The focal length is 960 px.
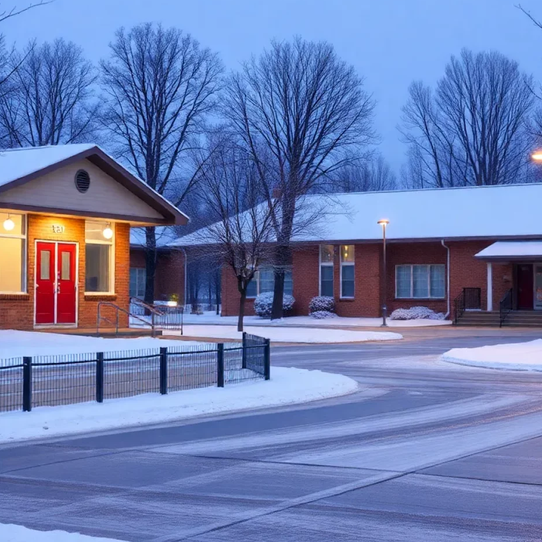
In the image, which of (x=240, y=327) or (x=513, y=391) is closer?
(x=513, y=391)

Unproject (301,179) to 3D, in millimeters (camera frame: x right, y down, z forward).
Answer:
(1527, -4610, 48548)

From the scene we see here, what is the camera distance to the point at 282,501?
848 cm

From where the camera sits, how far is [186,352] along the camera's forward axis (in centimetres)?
1667

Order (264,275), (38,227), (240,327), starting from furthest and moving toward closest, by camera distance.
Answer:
(264,275) > (240,327) > (38,227)

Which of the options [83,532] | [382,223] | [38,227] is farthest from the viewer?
[382,223]

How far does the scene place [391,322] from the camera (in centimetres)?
4656

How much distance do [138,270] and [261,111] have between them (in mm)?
15204

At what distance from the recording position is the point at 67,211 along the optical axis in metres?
26.6

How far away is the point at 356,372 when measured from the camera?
2205 cm

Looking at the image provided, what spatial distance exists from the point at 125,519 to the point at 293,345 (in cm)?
2422

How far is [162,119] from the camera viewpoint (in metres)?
57.0

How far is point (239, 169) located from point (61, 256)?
19418 mm

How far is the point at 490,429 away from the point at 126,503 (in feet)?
20.4

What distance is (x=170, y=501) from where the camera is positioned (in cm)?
844

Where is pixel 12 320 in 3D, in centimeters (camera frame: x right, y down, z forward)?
(-698, 135, 2586)

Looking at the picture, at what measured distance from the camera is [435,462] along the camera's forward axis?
1036 cm

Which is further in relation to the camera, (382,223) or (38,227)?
(382,223)

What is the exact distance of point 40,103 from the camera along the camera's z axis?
60453mm

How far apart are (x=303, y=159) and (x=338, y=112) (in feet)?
12.0

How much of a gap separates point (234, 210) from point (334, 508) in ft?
110

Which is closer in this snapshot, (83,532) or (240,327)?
(83,532)

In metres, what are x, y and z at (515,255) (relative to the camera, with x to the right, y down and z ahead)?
(10.99, -0.68, 43.14)
